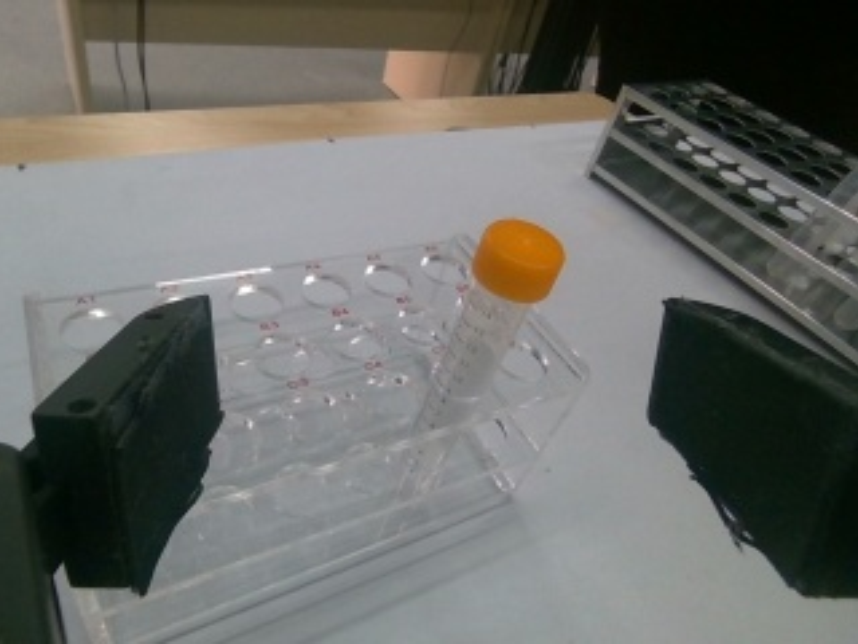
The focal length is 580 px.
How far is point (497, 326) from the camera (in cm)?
15.0
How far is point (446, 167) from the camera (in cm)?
42.5
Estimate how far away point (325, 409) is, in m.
0.159
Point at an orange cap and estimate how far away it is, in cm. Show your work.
Position in the image: (518, 258)
Opposite edges: (480, 242), (554, 279)
Apparent size = sqrt((554 - 480)**2 + (279 - 242)**2) = 83 px
True size ~ 2.0 cm
Depth = focal length * true size / apparent size = 580 * 2.0 / 83 = 14.0 cm
